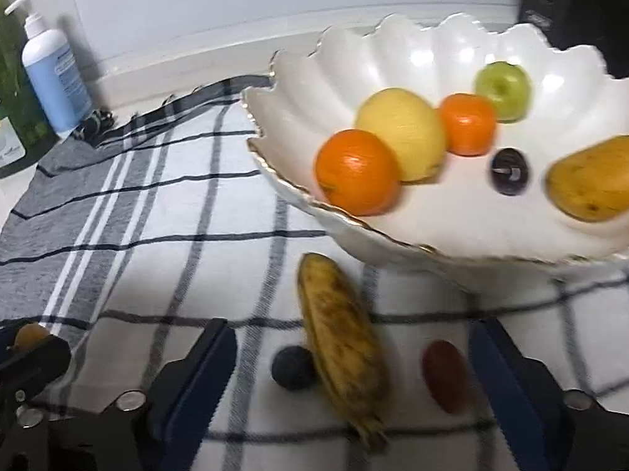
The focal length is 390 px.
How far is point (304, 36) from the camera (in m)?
0.38
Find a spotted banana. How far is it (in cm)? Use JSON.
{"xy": [345, 346], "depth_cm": 15.0}
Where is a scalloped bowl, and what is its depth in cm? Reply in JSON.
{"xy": [472, 240], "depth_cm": 20.8}
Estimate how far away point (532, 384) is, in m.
0.07
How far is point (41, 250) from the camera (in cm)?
23.3
